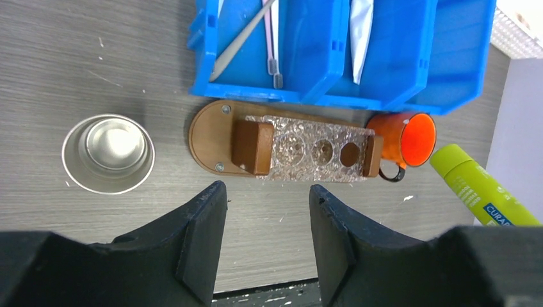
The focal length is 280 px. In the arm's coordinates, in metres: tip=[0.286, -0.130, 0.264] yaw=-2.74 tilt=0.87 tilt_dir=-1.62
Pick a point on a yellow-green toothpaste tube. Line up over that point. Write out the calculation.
Yellow-green toothpaste tube: pixel (492, 204)
Going straight down, the gripper lands at: (184, 149)
Error right in the picture ≈ 0.178 m
Error up in the picture ≈ -0.027 m
Picture right, in the arm's axes = (cos(yaw), sin(yaw)) = (cos(-2.74), sin(-2.74)) = (-0.920, -0.391)
Picture up, in the arm's axes = (-sin(yaw), cos(yaw)) = (0.391, -0.920)
Move = error right × picture right + error up × picture up = 0.178 × (-0.920, -0.391) + (-0.027) × (0.391, -0.920) = (-0.174, -0.045) m
Goal = tip + move = (0.286, -0.130) + (-0.174, -0.045) = (0.112, -0.175) m
Length of the move = √((-0.174)² + (-0.045)²) = 0.180 m
Lined up before moving (within 0.02 m)? 0.180 ≥ 0.02, so no
